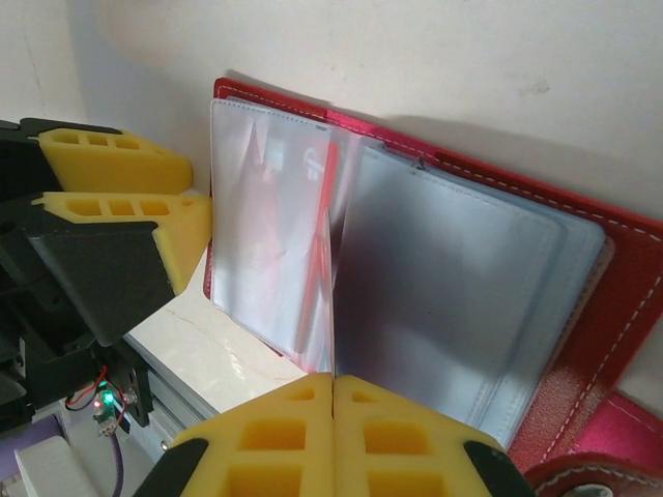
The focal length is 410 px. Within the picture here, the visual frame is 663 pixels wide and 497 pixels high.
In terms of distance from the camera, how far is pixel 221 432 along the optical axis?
0.07 meters

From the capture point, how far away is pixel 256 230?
159 millimetres

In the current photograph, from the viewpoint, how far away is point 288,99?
14.1 centimetres

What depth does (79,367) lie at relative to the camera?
358 millimetres

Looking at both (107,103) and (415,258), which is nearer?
(415,258)

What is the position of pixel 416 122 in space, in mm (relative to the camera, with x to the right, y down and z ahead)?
(24, -35, 112)

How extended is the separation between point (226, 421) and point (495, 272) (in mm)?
67

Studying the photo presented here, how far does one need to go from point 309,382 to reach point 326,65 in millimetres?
96

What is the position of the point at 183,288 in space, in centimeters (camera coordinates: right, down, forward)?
(-5.9, 1.6, 16.5)

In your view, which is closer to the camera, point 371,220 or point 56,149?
point 371,220

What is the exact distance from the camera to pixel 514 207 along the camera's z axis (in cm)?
9.0

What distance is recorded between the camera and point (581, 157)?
0.09 metres

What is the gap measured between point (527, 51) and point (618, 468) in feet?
0.28

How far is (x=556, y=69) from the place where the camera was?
86mm

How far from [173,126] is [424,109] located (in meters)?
0.14

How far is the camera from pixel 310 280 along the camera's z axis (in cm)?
14.5

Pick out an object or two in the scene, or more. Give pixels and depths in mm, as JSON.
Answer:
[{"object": "card holder", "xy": [622, 280], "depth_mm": 87}, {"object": "red credit card", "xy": [330, 249], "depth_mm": 132}]

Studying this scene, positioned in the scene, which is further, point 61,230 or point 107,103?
point 107,103
